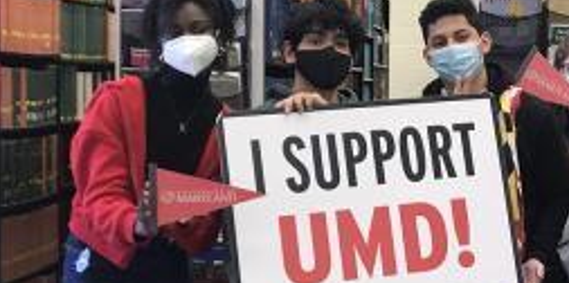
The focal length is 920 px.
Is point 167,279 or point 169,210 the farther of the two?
point 167,279

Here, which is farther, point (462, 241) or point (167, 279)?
point (167, 279)

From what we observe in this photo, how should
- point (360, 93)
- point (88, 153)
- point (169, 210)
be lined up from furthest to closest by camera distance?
point (360, 93), point (88, 153), point (169, 210)

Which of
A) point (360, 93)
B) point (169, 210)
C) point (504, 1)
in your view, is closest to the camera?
point (169, 210)

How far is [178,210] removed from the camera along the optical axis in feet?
6.15

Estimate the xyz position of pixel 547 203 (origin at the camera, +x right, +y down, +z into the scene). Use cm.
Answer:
(61, 14, 208)

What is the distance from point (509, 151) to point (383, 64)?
6997 mm

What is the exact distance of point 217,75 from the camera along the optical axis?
3.58 meters

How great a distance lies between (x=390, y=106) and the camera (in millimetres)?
1944

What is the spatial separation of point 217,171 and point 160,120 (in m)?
0.19

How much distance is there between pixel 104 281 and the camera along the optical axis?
2299 millimetres

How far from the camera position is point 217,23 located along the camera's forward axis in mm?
2402

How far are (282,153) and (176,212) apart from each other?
24 centimetres

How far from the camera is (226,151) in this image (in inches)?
75.0

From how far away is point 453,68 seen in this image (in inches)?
83.5

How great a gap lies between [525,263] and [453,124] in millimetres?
362

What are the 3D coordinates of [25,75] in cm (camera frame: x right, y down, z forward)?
(-135, -35, 504)

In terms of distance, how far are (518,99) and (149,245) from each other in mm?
961

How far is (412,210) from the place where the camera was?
76.0 inches

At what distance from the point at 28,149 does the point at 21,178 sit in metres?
0.16

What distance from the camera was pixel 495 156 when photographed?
1.95 m

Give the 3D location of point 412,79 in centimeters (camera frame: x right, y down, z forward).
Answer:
(163, -79, 1164)
